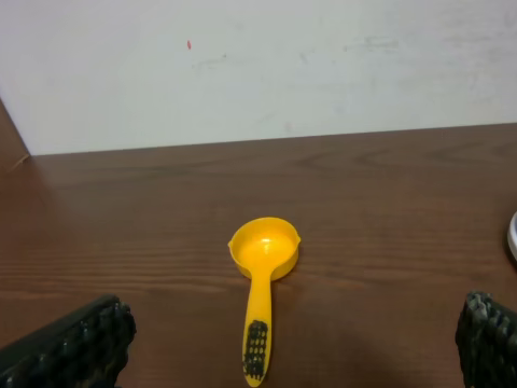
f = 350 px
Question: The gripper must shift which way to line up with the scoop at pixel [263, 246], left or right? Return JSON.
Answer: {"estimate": "left"}

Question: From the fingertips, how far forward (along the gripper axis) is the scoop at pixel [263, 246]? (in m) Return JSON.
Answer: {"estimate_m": 0.220}

